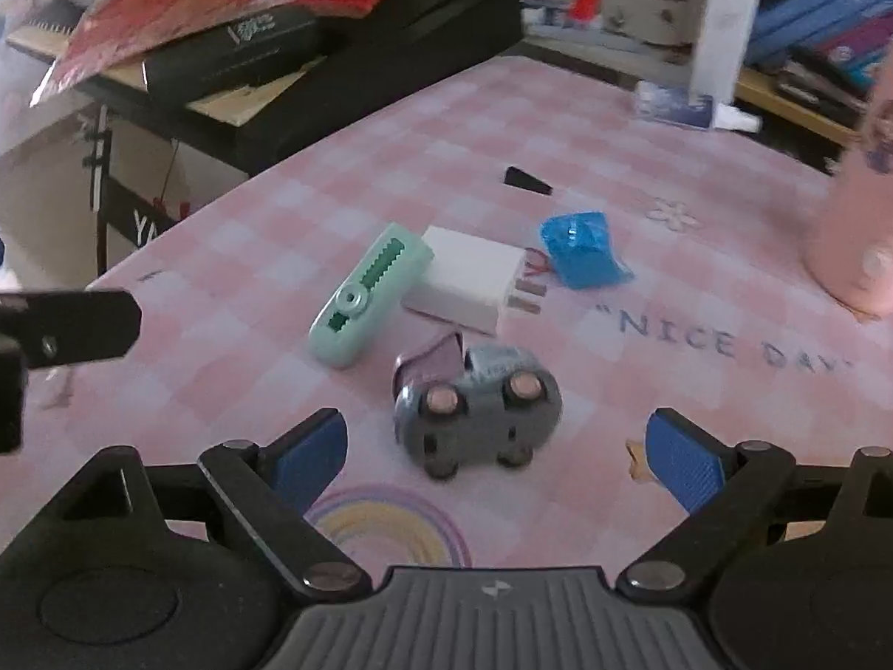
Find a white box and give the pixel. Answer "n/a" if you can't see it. (x=471, y=275)
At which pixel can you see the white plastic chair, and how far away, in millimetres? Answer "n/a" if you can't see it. n/a
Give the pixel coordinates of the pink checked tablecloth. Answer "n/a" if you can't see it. (x=660, y=150)
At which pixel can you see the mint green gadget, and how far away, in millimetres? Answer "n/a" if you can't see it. (x=368, y=298), 238 mm
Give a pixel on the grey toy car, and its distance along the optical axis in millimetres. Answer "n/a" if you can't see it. (x=478, y=416), 187 mm
